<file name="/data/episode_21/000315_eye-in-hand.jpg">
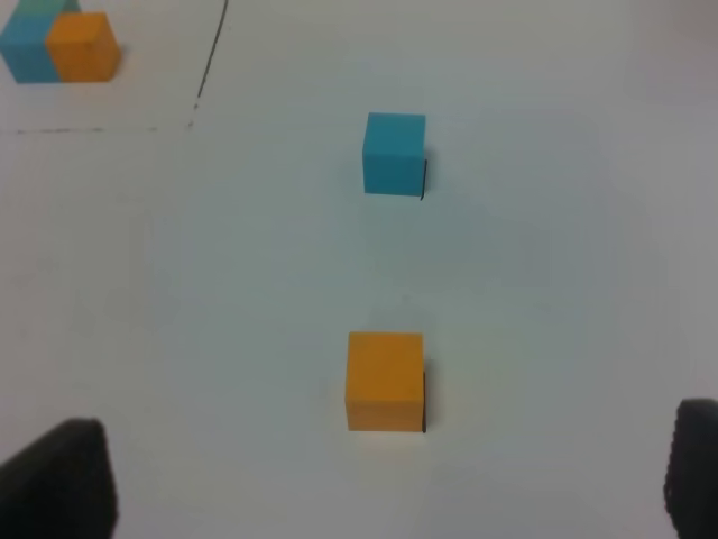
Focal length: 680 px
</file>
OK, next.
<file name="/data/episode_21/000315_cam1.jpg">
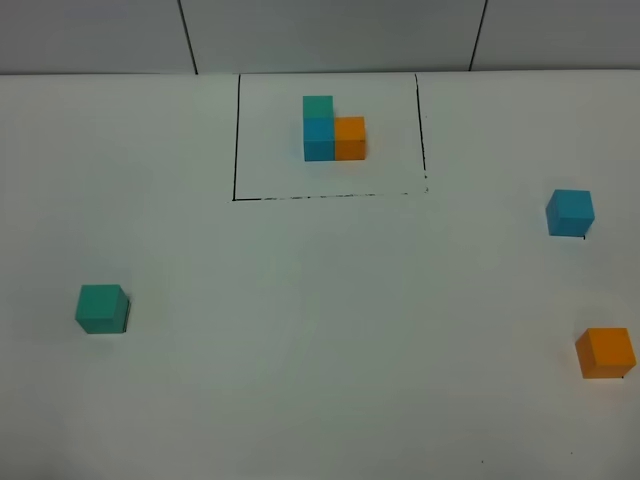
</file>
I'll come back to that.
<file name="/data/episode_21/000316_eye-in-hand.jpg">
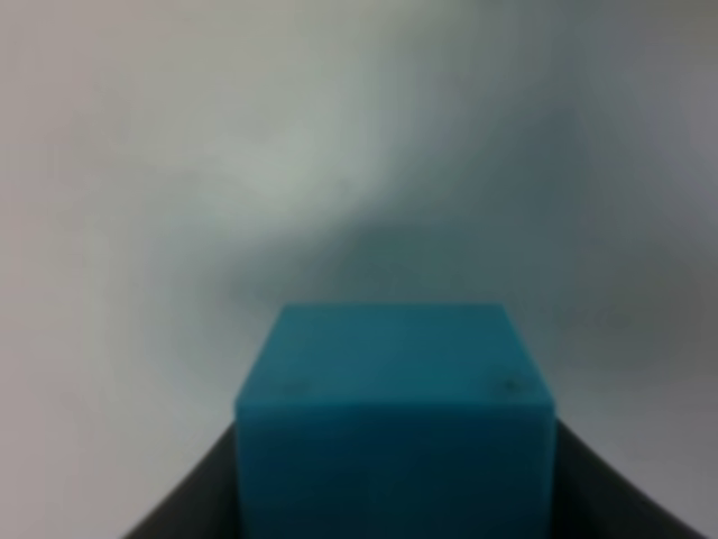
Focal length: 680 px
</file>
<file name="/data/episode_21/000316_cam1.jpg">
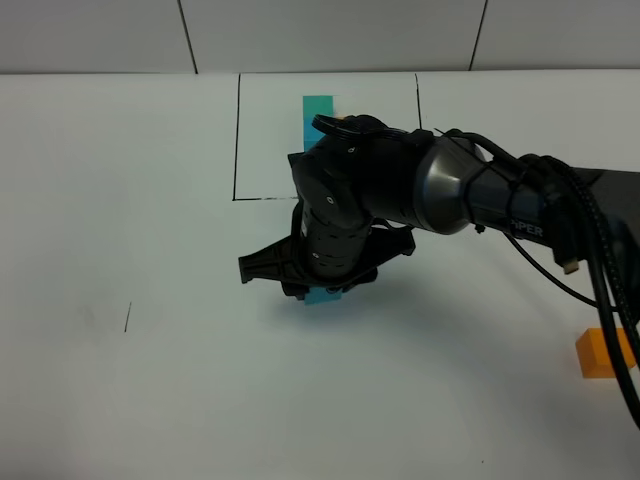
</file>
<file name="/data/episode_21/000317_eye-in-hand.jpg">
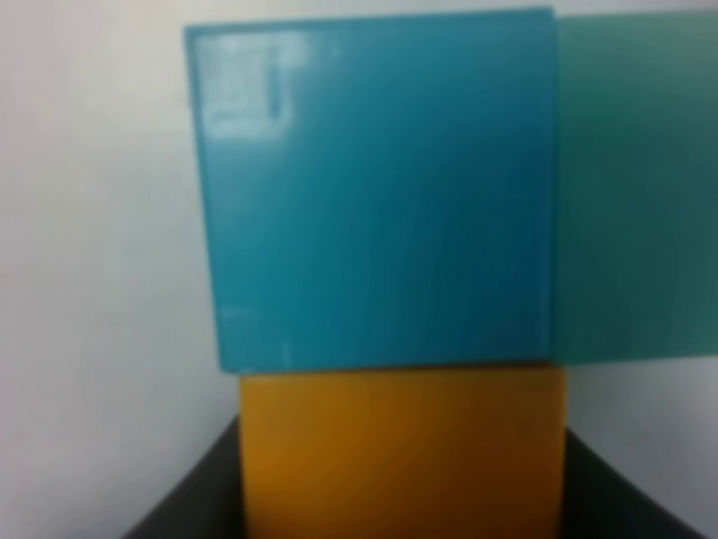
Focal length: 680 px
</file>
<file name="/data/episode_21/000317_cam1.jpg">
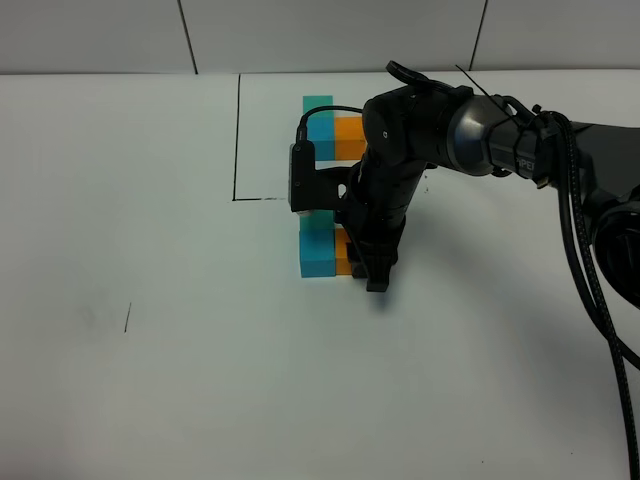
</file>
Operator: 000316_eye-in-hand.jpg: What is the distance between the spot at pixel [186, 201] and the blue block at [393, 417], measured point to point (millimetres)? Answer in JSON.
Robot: {"answer_mm": 96}
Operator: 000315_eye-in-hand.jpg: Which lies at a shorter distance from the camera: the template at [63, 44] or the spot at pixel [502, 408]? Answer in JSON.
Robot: {"answer": "spot at pixel [502, 408]"}
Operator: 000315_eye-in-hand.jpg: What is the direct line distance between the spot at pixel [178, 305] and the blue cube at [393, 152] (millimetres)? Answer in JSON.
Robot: {"answer_mm": 174}
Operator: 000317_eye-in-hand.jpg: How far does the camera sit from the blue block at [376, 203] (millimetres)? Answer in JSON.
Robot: {"answer_mm": 82}
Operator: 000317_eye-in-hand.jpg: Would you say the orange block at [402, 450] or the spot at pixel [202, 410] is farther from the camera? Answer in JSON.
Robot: {"answer": "spot at pixel [202, 410]"}
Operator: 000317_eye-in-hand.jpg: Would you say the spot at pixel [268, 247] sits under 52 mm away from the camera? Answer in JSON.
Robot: {"answer": false}
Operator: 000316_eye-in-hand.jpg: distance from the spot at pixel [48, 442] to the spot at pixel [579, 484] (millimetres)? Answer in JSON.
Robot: {"answer_mm": 147}
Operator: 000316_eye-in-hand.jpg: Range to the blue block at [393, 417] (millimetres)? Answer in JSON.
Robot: {"answer_mm": 102}
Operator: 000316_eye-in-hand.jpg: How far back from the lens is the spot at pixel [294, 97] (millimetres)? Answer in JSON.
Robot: {"answer_mm": 169}
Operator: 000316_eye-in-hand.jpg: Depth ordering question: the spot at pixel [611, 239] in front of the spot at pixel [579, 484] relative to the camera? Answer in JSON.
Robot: {"answer": false}
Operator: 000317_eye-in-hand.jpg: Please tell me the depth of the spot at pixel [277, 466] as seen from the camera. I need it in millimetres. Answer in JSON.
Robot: {"answer_mm": 91}
